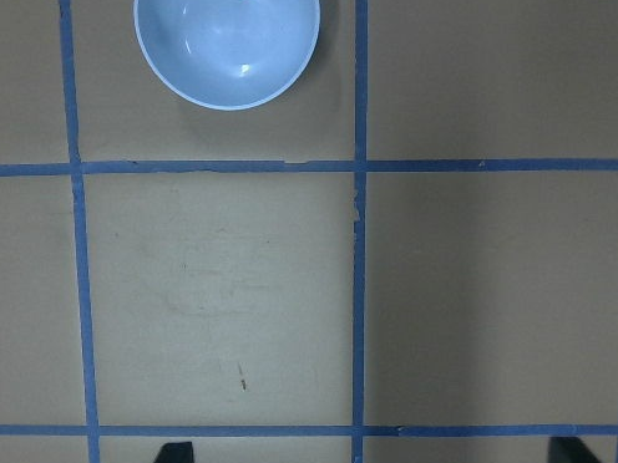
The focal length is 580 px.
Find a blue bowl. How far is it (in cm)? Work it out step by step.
Position in the image: (226, 13)
Edges: (136, 26), (318, 26)
Size in pixels = 318 - 136 = 182 px
Physical size ≈ 13.3 cm
Distance = focal length · physical size / size in pixels = 580 · 13.3 / 182 = 42.4 cm
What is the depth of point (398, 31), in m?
0.472
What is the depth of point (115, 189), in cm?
49.4
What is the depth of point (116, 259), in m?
0.504
